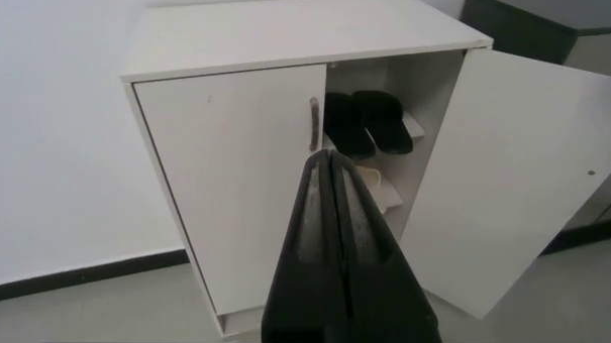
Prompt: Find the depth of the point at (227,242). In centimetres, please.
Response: 55.5

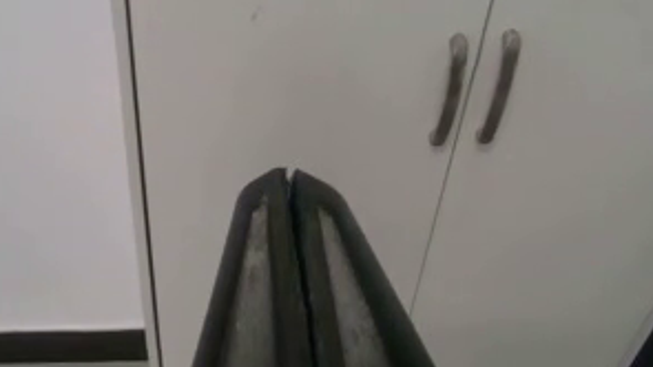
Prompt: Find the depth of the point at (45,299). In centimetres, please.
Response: 91.6

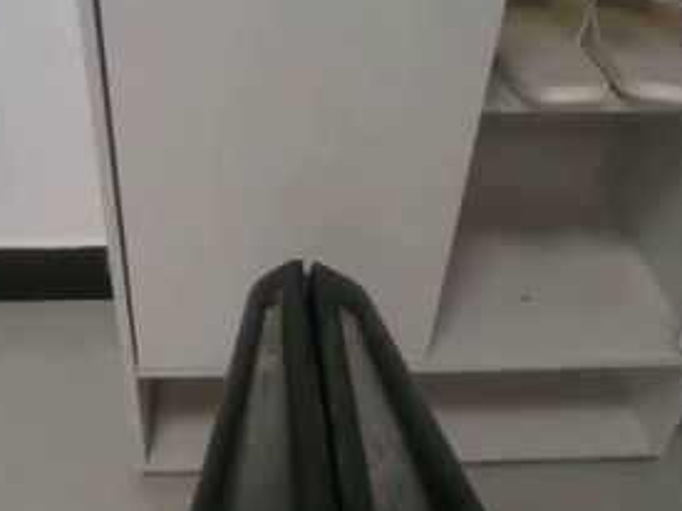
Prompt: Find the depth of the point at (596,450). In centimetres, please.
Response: 74.3

